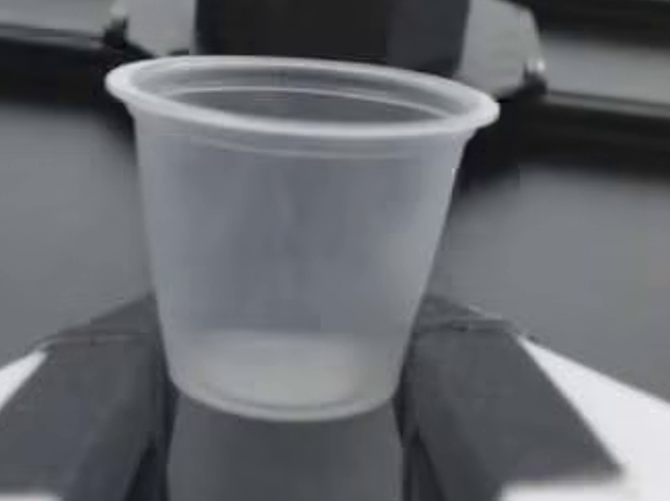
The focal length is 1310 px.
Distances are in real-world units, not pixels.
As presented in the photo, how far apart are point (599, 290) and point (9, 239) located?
0.688ft

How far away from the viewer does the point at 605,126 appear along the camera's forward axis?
23.09 inches

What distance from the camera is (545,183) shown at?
0.542 meters

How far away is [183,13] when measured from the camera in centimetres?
60.2

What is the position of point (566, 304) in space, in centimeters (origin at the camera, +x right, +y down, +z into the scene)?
(8.0, 1.9, 46.0)

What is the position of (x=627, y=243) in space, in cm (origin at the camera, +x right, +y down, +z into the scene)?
(11.2, -0.3, 50.5)

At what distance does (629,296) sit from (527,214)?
0.208 feet

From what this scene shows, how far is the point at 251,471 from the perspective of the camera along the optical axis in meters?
0.369

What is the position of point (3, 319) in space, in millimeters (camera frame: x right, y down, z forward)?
(-106, 22, 415)

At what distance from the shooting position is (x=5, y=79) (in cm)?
57.2

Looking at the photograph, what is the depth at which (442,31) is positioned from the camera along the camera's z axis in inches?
22.68

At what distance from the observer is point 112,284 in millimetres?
439

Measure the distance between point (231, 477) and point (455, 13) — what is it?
28.4 cm

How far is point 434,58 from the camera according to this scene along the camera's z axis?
578 mm

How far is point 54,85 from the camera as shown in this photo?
0.573m

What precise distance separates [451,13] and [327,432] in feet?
0.826

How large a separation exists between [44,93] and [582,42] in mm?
289
